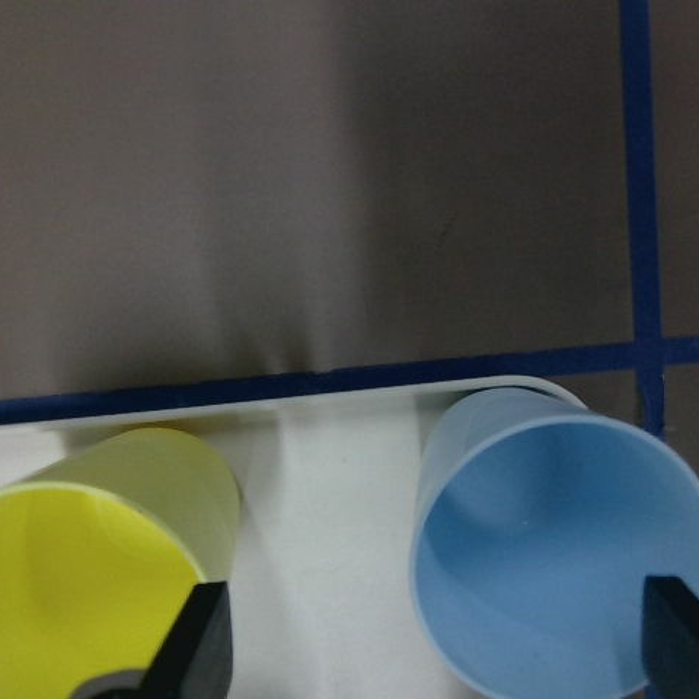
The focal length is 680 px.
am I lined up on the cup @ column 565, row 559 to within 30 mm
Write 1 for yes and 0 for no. 0
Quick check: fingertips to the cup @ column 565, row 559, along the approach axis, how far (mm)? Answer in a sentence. The remaining forward travel before the fingers are even with the cup @ column 565, row 559 is 56 mm.
